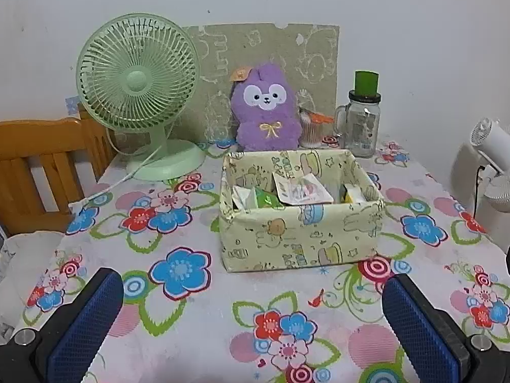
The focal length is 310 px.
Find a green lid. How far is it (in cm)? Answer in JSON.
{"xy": [367, 83], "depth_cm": 60.8}
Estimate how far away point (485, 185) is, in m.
0.73
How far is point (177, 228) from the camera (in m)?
0.48
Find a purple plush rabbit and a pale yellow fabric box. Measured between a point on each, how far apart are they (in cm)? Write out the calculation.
Purple plush rabbit: at (265, 114), depth ≈ 64.1 cm
Pale yellow fabric box: at (298, 213), depth ≈ 34.3 cm
Difference across the image ≈ 17.7 cm
Depth difference = 64.1 − 34.3 = 29.8 cm
Straight-line distance = √(difference across the image² + depth difference²) = √(17.7² + 29.8²) = 34.7 cm
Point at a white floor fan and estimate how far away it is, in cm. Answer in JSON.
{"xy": [507, 167], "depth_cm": 66.4}
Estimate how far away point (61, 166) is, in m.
0.74
